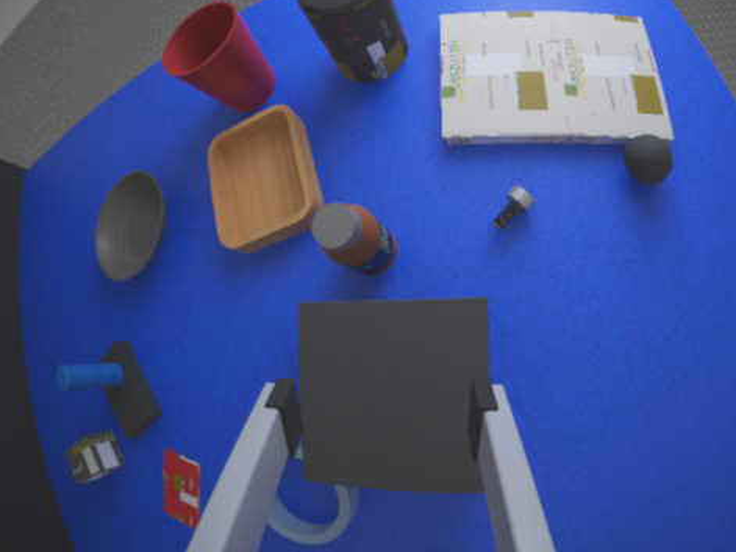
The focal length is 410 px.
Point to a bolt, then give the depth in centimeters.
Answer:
[516,205], 29.9 centimeters

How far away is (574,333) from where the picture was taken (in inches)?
11.42

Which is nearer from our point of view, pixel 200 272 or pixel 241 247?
pixel 241 247

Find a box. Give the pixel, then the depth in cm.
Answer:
(391, 393), 24.1 cm

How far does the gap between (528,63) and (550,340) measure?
0.790 feet

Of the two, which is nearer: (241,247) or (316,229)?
(316,229)

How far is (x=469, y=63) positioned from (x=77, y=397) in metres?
0.616

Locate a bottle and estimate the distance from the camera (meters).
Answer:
[353,238], 0.261 meters

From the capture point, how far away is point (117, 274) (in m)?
0.406

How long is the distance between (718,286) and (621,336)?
0.104m

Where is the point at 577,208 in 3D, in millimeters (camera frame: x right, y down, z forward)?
(170, -55, 300)

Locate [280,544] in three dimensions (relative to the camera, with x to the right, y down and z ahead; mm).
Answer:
(-93, 265, 340)

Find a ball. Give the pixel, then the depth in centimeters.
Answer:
[649, 160], 24.9 centimeters

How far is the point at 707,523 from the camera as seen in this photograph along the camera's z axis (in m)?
0.227

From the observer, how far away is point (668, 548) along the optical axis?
236 mm

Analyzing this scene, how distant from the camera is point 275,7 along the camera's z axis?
422mm

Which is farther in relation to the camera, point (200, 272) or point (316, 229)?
point (200, 272)

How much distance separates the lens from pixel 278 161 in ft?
1.251

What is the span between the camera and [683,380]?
256 mm

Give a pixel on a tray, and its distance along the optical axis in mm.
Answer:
(263, 180), 384 mm

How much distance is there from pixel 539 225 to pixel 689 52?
262mm

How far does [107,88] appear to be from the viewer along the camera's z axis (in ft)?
6.319
